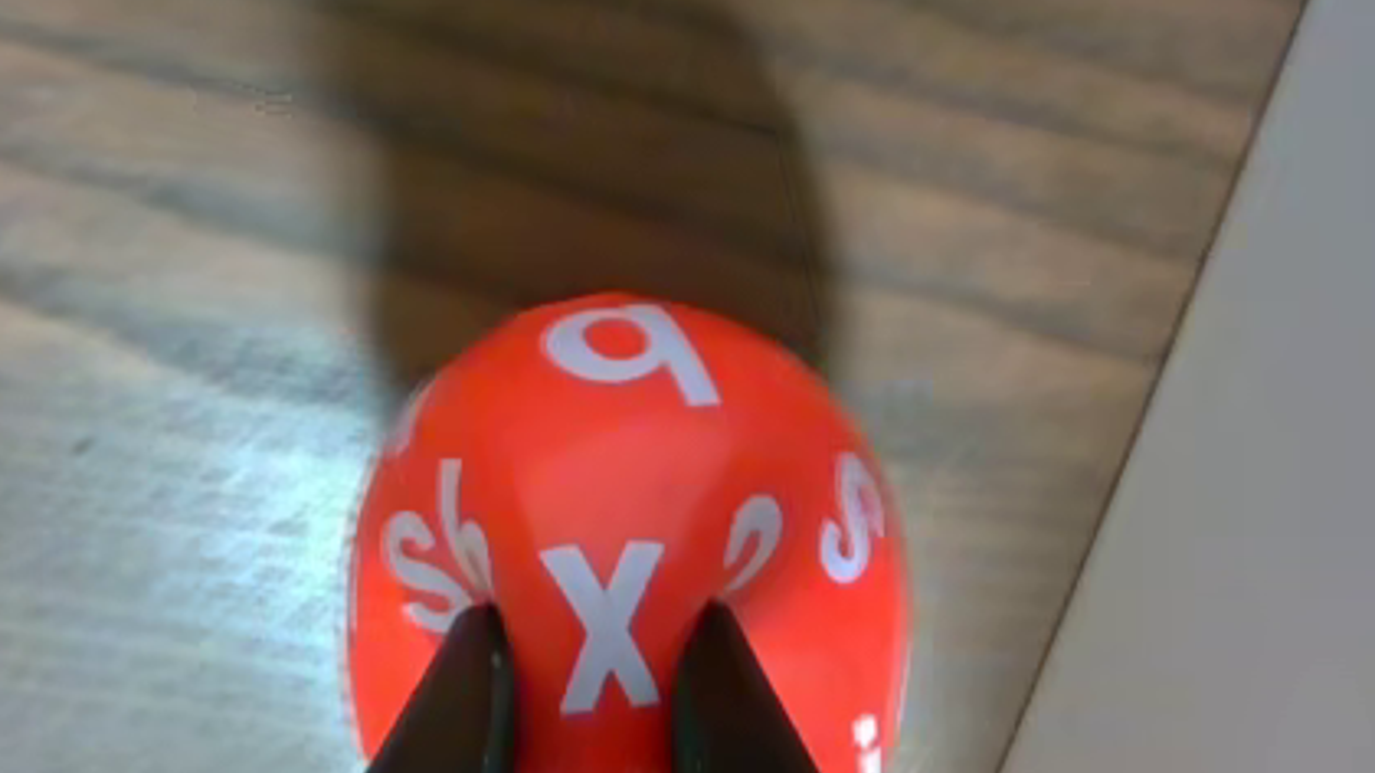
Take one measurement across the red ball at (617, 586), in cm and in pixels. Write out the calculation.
Actual size ≈ 5.3 cm
Edge pixels: (351, 586), (905, 586)
Size in pixels = 905 - 351 = 554 px
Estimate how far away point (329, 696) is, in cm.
14.9
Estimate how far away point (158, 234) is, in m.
0.132
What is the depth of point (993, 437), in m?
0.145
